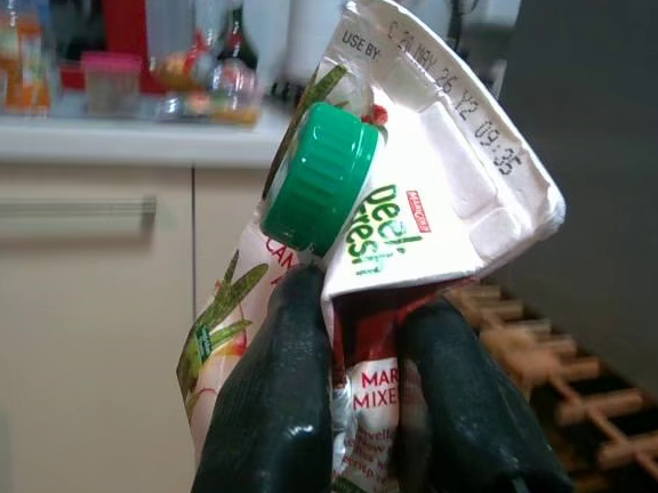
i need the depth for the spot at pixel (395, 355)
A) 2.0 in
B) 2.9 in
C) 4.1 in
B)
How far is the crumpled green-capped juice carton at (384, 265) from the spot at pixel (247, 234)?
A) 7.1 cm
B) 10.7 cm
A)
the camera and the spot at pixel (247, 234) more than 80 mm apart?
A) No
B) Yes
B)
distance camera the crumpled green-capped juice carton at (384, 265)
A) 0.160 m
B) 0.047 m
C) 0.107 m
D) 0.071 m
D)
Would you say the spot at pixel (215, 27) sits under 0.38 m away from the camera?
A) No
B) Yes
A)
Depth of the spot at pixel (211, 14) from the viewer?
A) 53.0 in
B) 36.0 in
B)
